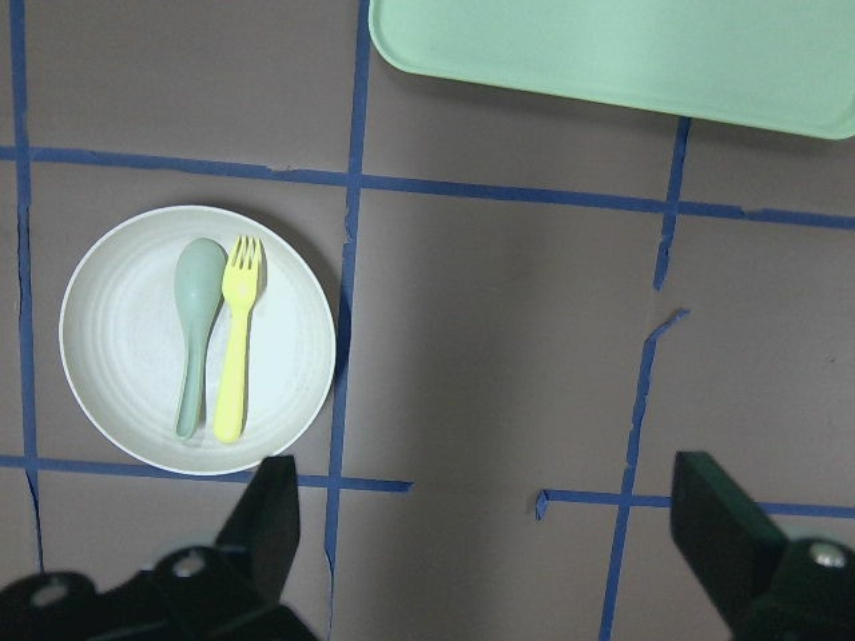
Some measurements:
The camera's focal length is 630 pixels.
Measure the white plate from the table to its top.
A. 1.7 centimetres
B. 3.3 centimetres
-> A. 1.7 centimetres
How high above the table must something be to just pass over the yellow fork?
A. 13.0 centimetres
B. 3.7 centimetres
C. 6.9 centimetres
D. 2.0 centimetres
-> D. 2.0 centimetres
